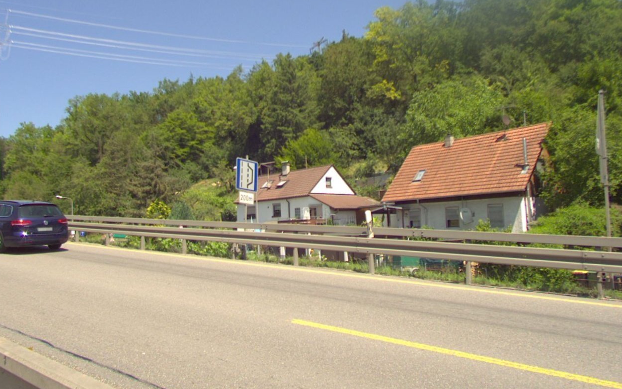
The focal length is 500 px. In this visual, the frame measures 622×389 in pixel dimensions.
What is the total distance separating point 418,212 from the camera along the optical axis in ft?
122

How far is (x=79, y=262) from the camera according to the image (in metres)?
11.4

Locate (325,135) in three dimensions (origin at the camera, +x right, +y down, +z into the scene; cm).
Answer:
(210, -861, 7488)

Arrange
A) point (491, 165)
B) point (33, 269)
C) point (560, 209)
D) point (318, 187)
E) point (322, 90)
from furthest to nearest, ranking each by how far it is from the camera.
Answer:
point (322, 90) > point (318, 187) > point (491, 165) > point (560, 209) > point (33, 269)

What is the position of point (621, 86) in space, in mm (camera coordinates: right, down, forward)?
(26278, -8989, 45376)

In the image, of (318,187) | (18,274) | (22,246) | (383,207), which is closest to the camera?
(18,274)

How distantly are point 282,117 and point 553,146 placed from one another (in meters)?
40.3

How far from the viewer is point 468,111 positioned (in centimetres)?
4508

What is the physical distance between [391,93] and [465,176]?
129 ft

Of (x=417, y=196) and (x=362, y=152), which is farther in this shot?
(x=362, y=152)

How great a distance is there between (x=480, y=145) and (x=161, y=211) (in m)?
29.7

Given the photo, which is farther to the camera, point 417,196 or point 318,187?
point 318,187

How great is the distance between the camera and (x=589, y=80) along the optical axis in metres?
46.4

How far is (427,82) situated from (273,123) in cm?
2181

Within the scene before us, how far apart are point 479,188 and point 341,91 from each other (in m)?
46.7

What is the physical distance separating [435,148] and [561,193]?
10.3 metres

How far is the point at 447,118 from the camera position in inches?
1793

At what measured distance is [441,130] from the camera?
44687 millimetres

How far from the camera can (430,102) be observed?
47.6 m

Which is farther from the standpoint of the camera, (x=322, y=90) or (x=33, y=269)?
(x=322, y=90)

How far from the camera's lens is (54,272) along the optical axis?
970 cm

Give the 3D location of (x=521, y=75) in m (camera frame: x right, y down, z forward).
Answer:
(23.84, -13.27, 59.60)

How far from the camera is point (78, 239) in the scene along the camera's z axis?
12.3 meters
